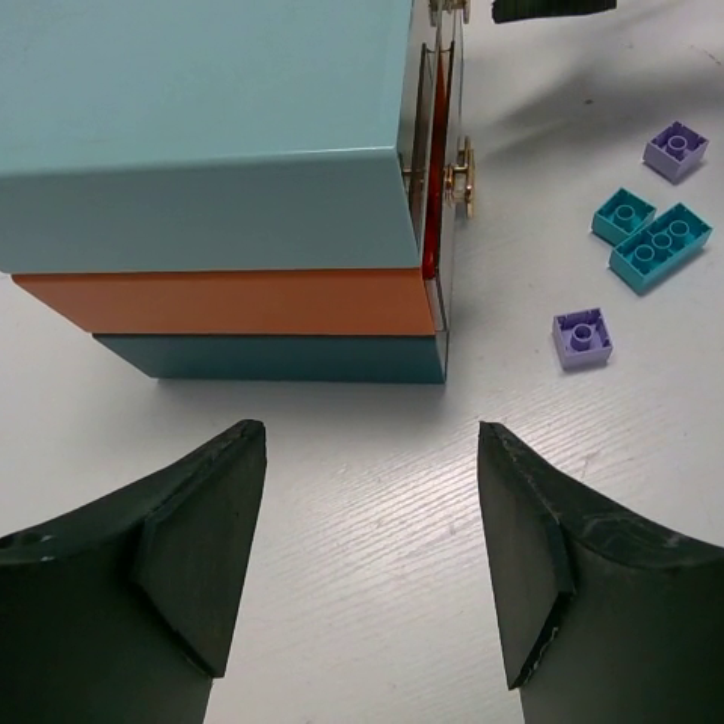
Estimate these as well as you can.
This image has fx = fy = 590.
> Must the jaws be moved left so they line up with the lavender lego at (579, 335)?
No
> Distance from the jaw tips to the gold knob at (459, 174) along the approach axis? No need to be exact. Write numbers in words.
Twenty-two centimetres
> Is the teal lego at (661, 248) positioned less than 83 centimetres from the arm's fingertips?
Yes
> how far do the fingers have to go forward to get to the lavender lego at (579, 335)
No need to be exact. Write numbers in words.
Twenty centimetres
